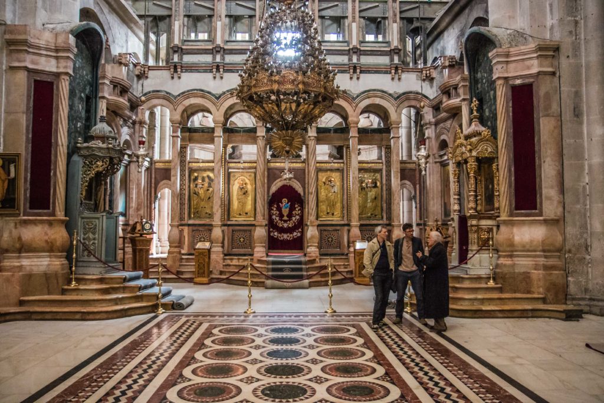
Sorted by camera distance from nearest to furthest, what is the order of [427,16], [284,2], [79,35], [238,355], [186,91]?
[238,355], [284,2], [79,35], [186,91], [427,16]

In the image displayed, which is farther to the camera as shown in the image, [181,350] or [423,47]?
[423,47]

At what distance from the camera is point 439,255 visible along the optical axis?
19.7ft

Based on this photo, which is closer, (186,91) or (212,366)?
(212,366)

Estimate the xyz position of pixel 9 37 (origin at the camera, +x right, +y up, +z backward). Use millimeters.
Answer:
(-5048, 2826, -7469)

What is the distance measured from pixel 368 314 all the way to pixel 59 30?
24.8 ft

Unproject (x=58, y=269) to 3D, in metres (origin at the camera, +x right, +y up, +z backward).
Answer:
(-4.24, -1.19, -7.54)

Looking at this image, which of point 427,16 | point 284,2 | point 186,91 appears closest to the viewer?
point 284,2

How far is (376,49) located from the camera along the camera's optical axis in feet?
46.7

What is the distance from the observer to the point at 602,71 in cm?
757

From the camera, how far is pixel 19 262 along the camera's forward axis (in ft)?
23.9

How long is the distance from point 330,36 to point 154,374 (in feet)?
57.3

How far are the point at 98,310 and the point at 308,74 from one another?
520 centimetres

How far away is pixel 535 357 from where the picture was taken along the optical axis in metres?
4.86

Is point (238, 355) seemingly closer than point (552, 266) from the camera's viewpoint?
Yes

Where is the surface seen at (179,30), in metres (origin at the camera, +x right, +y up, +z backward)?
(-3.94, 5.51, -13.95)

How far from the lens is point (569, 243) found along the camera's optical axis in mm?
7676

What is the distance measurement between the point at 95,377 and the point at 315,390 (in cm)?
218

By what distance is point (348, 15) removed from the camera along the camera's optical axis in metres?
14.8

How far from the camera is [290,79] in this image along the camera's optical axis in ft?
23.5

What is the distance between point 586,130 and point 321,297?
6065 millimetres

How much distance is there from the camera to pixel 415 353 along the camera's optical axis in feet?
16.8

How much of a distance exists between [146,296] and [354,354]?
4401mm
